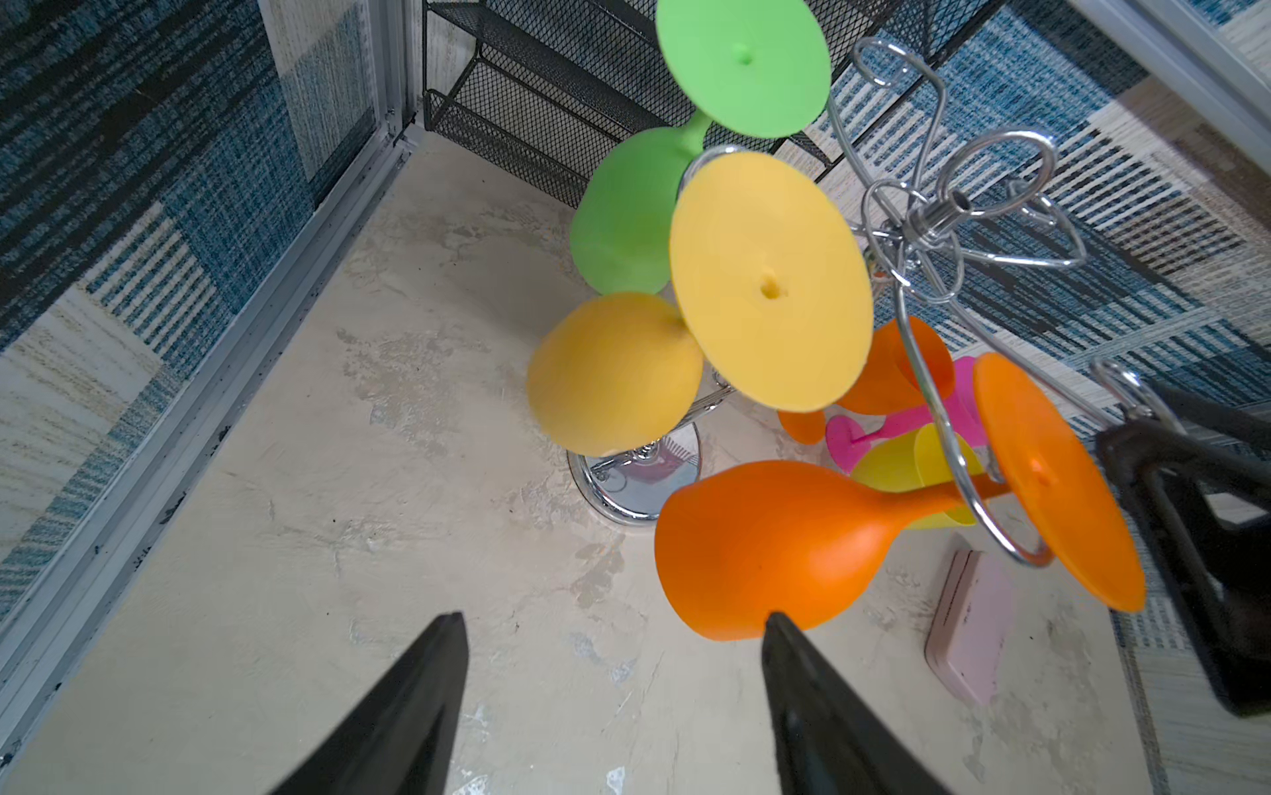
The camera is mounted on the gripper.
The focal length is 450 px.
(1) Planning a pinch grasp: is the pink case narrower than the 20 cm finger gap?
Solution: Yep.
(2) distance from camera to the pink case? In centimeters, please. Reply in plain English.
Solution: Judging by eye, the pink case is 53.1 cm from the camera.
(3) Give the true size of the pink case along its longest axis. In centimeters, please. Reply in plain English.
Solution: Measured along its longest side, the pink case is about 16.3 cm.
